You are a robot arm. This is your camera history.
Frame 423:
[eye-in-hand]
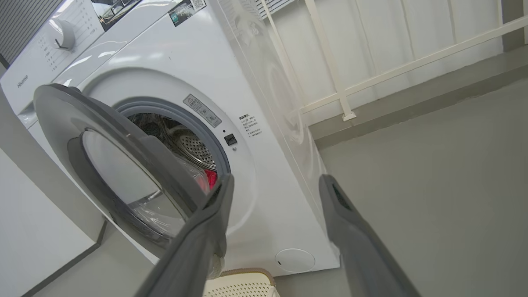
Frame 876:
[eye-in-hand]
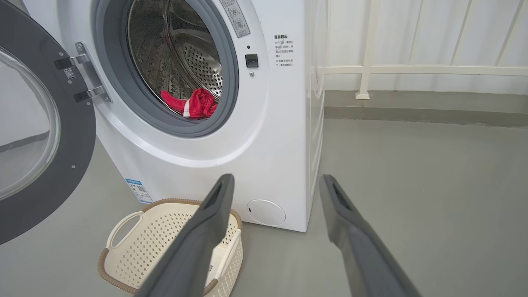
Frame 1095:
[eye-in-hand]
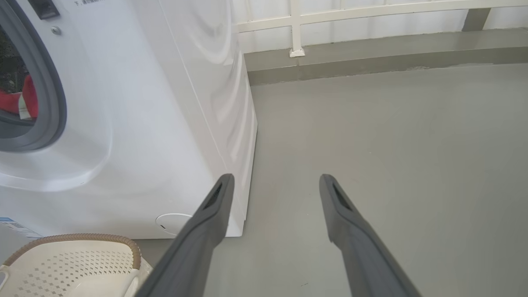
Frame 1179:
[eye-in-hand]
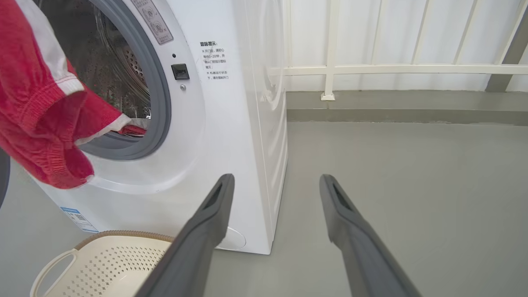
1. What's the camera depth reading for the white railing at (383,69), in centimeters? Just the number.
111.6
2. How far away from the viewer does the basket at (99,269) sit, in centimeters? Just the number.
50.9
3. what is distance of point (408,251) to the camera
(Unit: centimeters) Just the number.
52.4
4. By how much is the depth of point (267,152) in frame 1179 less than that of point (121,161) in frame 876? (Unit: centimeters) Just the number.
21.5
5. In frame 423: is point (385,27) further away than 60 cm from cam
Yes
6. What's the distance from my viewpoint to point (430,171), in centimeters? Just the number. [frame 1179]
76.2
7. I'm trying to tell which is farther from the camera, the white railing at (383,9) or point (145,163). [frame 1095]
white railing at (383,9)
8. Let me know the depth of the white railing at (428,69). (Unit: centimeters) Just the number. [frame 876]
109.0
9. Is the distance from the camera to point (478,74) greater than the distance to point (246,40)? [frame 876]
Yes
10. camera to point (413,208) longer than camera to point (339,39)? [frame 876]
No
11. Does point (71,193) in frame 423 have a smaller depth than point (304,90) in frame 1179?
No
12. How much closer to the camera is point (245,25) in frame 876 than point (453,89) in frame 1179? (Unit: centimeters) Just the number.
81.7
